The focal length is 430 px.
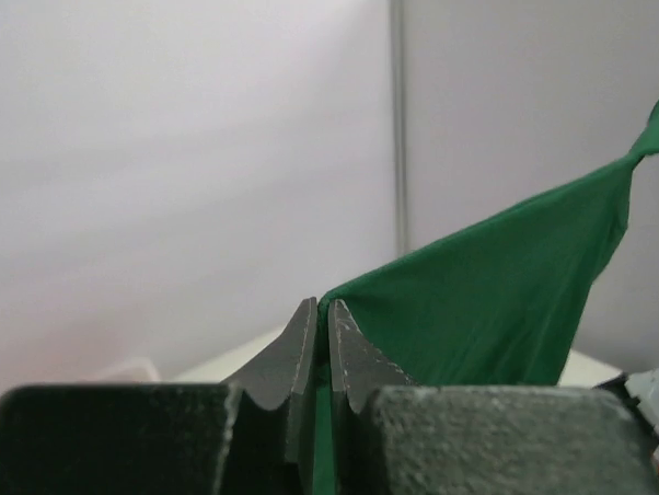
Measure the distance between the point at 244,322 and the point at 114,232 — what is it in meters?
0.408

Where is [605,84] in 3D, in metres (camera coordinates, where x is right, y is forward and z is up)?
(0.541, 0.841, 0.318)

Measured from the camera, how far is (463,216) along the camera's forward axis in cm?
121.8

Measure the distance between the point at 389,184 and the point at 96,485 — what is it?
1296mm

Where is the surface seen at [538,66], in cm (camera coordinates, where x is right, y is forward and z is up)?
(45.2, 93.2, 39.2)

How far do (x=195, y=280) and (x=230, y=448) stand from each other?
3.376 ft

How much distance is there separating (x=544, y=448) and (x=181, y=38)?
973 mm

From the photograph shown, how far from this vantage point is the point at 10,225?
76.3 cm

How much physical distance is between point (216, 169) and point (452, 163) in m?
0.637

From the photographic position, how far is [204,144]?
0.930 metres

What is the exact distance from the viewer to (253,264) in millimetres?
1094

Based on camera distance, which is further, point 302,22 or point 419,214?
point 419,214

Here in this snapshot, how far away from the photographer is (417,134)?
1.253 meters

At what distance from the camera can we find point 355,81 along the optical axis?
3.666 ft

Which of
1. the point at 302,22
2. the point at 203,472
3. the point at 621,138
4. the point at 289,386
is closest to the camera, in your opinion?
the point at 203,472

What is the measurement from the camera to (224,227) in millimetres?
1014

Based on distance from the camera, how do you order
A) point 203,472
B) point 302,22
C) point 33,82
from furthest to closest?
point 302,22 → point 33,82 → point 203,472

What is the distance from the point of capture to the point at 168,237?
940 mm

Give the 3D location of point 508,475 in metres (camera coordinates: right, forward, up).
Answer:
(0.012, 0.029, -0.016)

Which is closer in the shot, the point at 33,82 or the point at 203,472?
the point at 203,472

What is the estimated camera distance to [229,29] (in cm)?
90.2

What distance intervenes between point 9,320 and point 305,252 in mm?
676

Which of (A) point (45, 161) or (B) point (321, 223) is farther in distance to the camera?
(B) point (321, 223)
